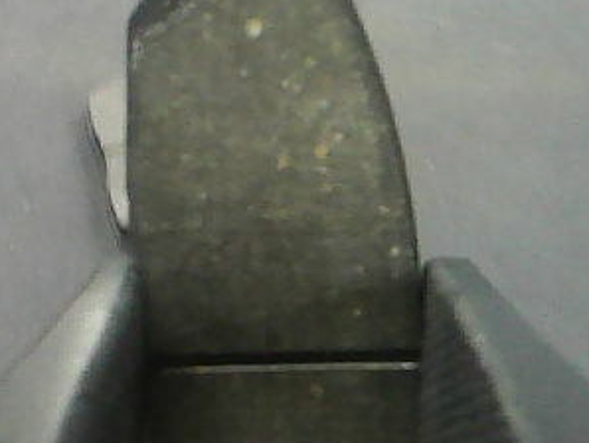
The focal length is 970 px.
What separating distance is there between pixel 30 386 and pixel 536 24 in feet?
1.633

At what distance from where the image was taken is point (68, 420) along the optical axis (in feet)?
0.298

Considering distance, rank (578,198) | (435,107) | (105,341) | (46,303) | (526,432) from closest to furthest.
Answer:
(526,432) < (105,341) < (46,303) < (578,198) < (435,107)

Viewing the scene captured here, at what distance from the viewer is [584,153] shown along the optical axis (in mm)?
487

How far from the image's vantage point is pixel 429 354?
0.392ft

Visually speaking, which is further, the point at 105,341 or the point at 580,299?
the point at 580,299

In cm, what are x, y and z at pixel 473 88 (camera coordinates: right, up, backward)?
(9.5, 7.0, -51.3)

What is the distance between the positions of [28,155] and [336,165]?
14.76 inches

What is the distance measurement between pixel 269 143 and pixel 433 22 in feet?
1.465

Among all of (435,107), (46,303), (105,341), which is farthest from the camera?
(435,107)

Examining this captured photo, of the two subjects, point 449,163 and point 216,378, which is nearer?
point 216,378

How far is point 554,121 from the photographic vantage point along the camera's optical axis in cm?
50.0

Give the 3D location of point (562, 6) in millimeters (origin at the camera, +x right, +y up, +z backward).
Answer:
(156, 125, -561)

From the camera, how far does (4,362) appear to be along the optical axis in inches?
15.73

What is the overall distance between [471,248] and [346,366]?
332 millimetres

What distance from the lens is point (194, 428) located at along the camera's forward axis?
124 mm

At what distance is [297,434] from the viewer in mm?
124

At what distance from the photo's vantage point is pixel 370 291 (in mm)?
121

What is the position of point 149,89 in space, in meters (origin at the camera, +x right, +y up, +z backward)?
(-0.018, 0.016, -0.119)

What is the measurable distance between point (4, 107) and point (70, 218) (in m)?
0.083

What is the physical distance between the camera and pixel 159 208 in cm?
12.0

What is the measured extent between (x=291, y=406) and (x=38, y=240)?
335mm

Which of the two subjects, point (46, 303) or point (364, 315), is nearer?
point (364, 315)
